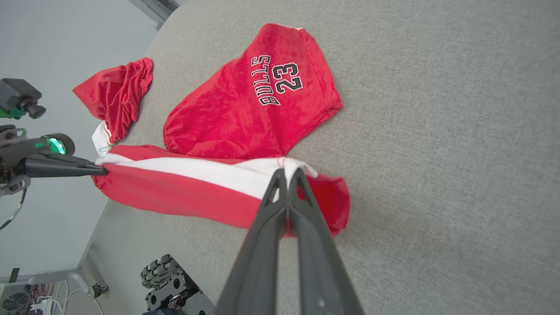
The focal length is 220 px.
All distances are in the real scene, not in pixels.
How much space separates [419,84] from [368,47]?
0.080 meters

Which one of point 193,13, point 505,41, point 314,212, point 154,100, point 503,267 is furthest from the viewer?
point 193,13

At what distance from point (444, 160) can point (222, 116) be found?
0.267 meters

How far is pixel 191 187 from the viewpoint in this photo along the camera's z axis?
177 millimetres

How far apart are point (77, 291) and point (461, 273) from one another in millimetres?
1635

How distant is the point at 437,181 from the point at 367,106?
0.101 m

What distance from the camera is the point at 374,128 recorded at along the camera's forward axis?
227 mm

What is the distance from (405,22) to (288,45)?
5.58 inches

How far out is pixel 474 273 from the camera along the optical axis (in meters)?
0.163

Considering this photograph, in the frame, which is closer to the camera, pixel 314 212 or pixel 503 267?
pixel 314 212

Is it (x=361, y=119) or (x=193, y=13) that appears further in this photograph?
(x=193, y=13)

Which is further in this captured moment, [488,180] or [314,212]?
[488,180]

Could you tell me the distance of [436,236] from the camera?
180mm

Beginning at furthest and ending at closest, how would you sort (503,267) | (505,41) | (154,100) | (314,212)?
(154,100) > (505,41) > (503,267) > (314,212)

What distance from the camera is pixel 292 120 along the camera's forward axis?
0.263 m

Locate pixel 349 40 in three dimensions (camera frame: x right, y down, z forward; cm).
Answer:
(8.9, -14.9, 27.7)

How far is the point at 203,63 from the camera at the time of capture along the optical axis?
0.404m

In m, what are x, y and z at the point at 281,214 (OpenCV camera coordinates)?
(0.001, 0.021, 0.078)

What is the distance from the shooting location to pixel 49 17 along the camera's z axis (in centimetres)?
64.9

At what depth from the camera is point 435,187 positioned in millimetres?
189

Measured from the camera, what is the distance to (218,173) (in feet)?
0.517

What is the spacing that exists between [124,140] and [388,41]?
0.535 m

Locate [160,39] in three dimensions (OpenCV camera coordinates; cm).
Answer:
(-31.0, -30.4, 55.1)
